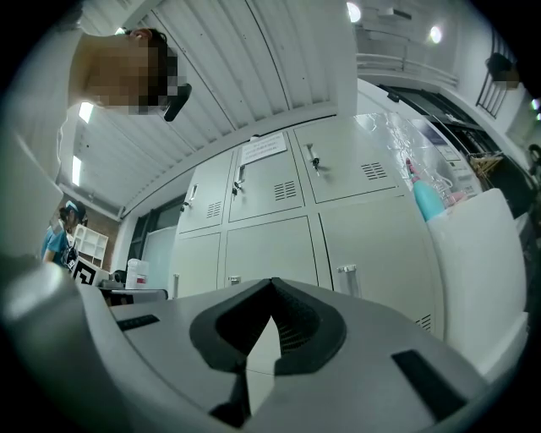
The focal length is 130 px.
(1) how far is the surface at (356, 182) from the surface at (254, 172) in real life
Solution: 0.364 m or so.
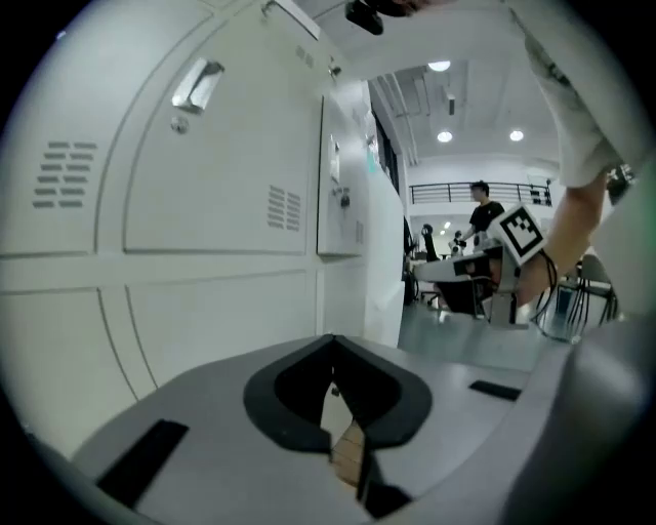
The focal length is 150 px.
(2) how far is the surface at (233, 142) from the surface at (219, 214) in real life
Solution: 0.101 m or so.
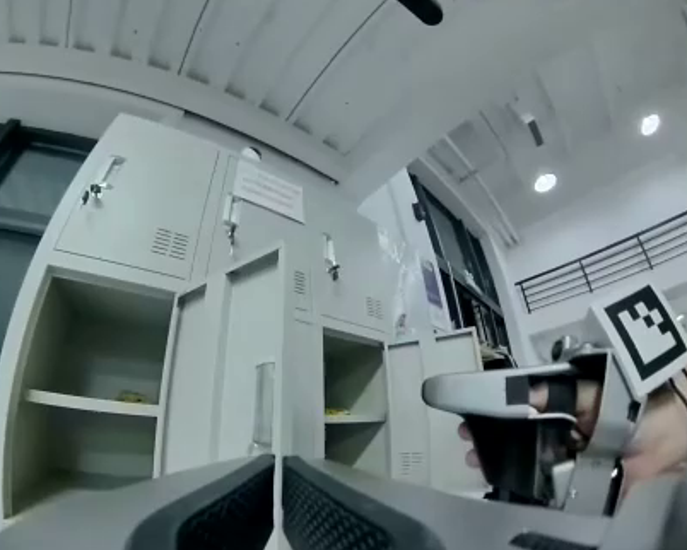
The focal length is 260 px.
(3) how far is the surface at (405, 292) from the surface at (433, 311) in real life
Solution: 1.071 m or so.
